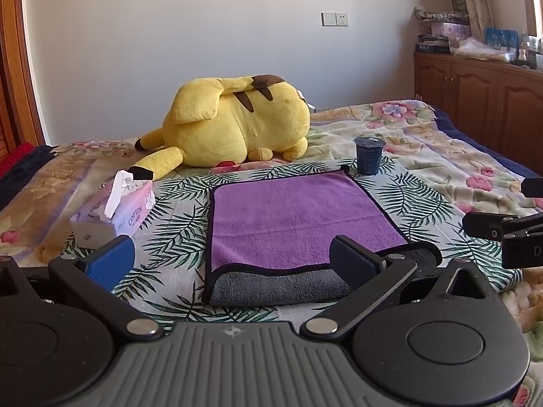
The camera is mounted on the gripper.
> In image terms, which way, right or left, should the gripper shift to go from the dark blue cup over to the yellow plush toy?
left
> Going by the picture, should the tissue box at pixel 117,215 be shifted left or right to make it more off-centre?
left
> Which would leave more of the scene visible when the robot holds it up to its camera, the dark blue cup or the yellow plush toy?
the dark blue cup
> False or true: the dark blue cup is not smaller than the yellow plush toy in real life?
false
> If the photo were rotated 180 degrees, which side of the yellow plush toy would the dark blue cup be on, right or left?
left
